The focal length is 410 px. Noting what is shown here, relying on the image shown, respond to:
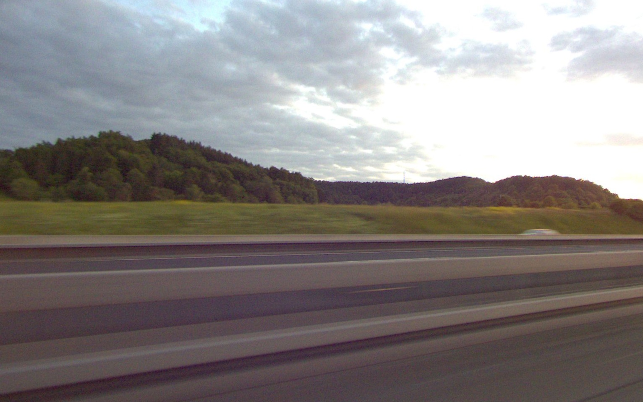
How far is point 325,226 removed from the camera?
43.7 m

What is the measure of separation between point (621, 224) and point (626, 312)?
3485 inches

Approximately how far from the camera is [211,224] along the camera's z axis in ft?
127

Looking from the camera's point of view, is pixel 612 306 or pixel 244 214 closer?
pixel 612 306

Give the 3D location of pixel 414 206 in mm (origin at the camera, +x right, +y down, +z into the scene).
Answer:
(14029, 762, 62234)

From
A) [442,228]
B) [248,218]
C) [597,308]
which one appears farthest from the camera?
[442,228]

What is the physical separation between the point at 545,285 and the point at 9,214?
37.8 meters

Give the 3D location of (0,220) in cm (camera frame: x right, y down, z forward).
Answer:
(-2425, 145, 3185)

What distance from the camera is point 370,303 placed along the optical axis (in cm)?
760

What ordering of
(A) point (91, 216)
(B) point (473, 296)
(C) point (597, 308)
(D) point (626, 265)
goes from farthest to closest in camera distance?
(A) point (91, 216)
(B) point (473, 296)
(D) point (626, 265)
(C) point (597, 308)

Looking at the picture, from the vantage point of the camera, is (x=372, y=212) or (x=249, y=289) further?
(x=372, y=212)

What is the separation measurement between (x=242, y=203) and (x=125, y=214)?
12.6 meters

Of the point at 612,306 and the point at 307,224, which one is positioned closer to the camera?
the point at 612,306

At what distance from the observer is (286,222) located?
42683 millimetres

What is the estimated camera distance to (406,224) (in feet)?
162

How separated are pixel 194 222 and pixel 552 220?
2206 inches

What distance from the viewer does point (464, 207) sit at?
67.8 meters

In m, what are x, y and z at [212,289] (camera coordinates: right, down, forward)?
(-0.70, 0.55, 2.65)

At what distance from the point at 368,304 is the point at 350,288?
4303 millimetres

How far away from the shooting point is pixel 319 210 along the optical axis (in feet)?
162

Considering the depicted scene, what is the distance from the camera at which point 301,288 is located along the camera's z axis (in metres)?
2.99

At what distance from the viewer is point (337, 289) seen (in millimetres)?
3173

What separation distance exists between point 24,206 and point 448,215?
4777 cm
